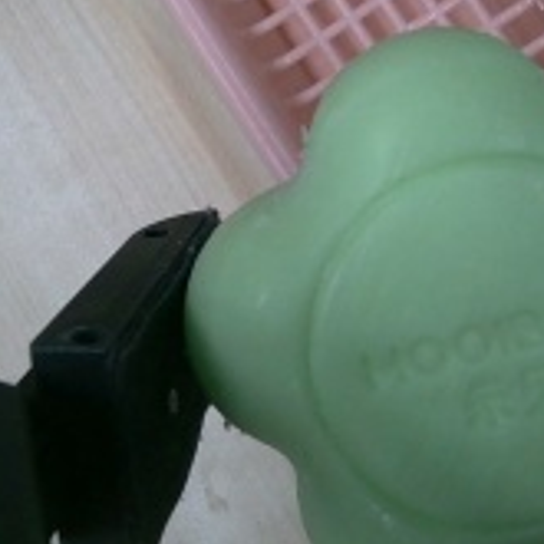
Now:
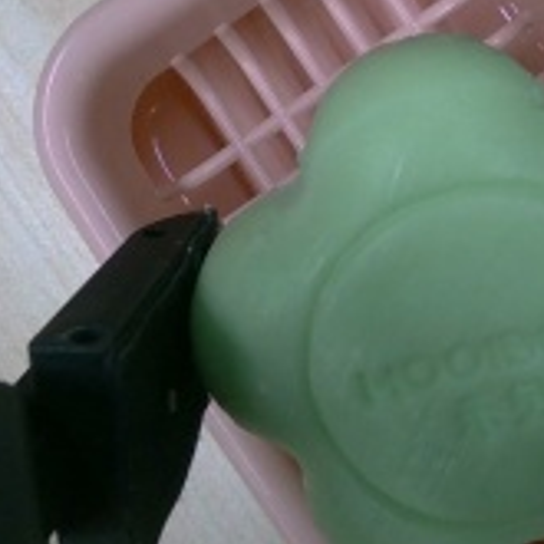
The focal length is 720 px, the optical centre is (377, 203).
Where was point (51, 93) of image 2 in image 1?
out of view
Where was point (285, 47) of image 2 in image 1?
out of view
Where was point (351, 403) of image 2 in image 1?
moved
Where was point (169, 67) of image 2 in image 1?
out of view
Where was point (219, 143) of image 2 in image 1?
out of view
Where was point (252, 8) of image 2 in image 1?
out of view
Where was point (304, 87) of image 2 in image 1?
out of view
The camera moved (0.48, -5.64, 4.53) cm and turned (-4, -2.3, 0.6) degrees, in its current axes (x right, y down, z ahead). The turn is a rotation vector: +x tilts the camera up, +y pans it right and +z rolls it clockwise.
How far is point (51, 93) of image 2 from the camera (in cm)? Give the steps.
In image 1: out of view, so can't triangulate
Estimated depth: about 10.7 cm
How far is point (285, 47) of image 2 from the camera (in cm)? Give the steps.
In image 1: out of view, so can't triangulate
Estimated depth: about 11.9 cm
